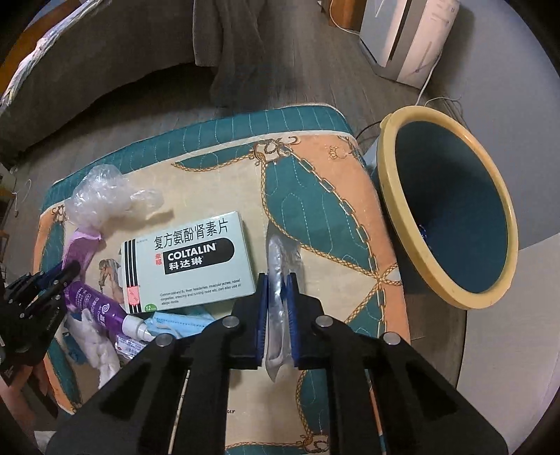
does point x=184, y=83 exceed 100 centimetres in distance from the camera Nope
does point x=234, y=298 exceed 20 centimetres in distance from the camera Nope
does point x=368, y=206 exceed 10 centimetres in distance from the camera Yep
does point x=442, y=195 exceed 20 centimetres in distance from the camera Yep
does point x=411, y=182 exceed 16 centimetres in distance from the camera Yep
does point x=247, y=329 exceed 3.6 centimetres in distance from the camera Yep
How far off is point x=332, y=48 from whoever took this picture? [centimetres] 70.2
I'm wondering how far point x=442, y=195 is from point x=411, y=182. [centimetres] 6.8
